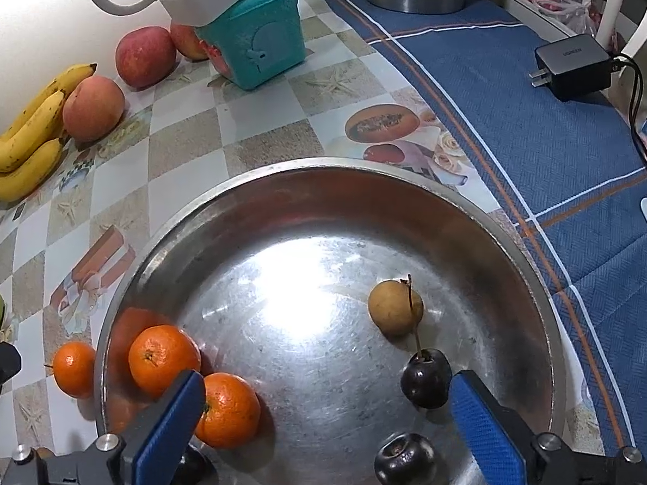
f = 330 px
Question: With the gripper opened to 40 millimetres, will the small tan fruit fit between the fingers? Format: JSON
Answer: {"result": true}

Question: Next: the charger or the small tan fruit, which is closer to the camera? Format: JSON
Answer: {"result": "small tan fruit"}

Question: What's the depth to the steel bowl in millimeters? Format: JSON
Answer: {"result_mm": 167}

